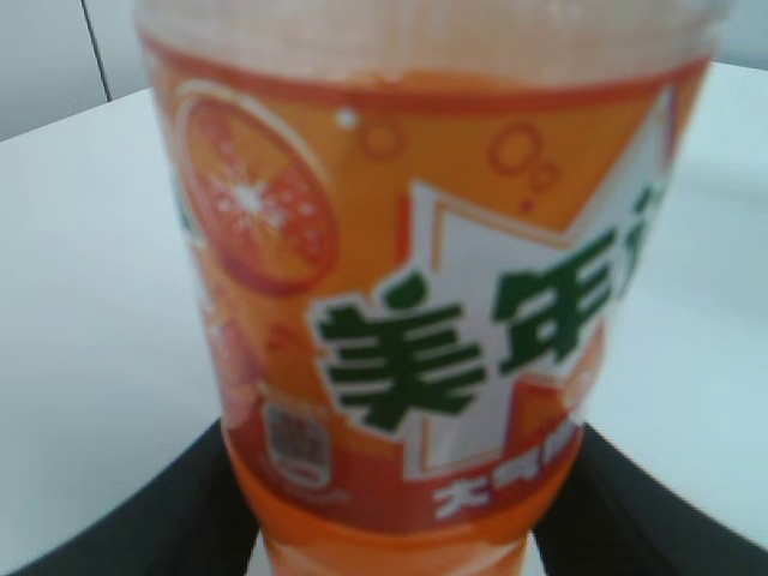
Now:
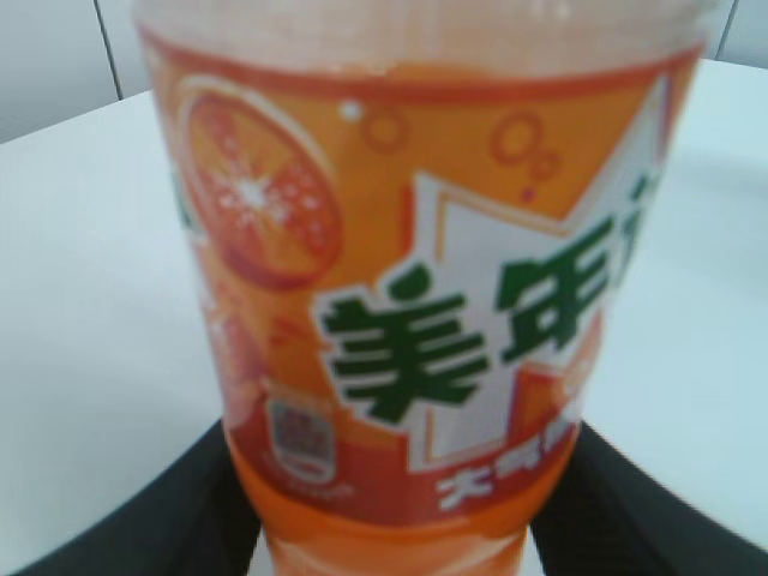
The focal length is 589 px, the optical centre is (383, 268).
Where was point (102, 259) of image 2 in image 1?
[95, 262]
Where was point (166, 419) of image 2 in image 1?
[160, 422]
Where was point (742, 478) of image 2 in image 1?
[730, 474]
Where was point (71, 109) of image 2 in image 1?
[61, 111]
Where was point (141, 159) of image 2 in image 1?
[132, 160]
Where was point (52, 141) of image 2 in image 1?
[42, 142]
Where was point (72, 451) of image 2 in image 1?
[67, 455]
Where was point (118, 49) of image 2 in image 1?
[108, 50]
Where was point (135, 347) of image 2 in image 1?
[128, 350]
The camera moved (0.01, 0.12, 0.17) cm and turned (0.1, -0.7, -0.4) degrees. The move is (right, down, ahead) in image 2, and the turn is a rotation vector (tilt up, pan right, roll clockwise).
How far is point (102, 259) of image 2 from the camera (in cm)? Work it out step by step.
In image 1: (95, 262)
Lens distortion: small
Corrected for the turn = (95, 262) rotated by (-0.1, 0.7, 0.4) degrees = (104, 261)
Parallax in x = 104 − 102 = 2 px, too small to triangulate
Depth by eye ≈ 29.5 cm
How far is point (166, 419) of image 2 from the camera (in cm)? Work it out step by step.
In image 1: (160, 422)
Lens distortion: small
Corrected for the turn = (160, 422) rotated by (-0.1, 0.7, 0.4) degrees = (167, 421)
Parallax in y = 421 − 419 = 2 px, too small to triangulate
Depth by eye ≈ 21.5 cm
